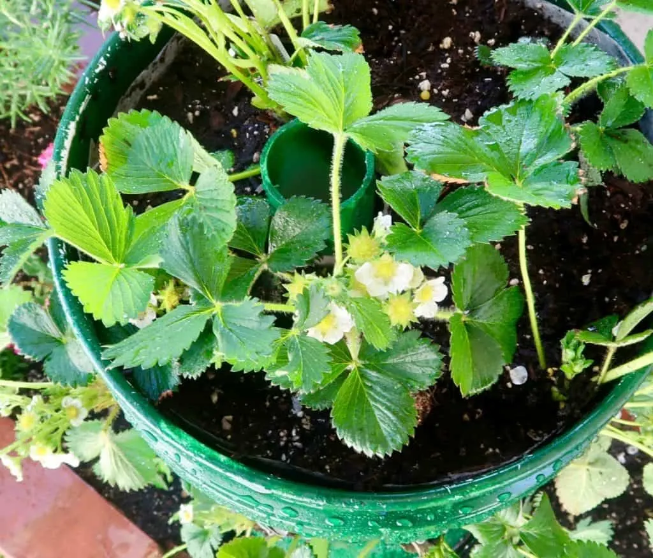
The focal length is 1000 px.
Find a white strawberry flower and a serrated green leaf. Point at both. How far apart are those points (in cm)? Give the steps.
White strawberry flower: at (385, 276), depth ≈ 43.0 cm
Serrated green leaf: at (506, 152), depth ≈ 43.2 cm
Gap across the image ≈ 7.5 cm
Depth gap = 43.2 - 43.0 = 0.2 cm
Straight-line distance = √(gap across the image² + depth gap²) = √(7.5² + 0.2²) = 7.5 cm
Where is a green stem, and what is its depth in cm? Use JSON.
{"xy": [529, 297], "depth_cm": 49.0}
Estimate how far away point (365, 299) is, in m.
0.43
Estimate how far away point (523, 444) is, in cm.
50.4
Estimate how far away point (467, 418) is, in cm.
51.7
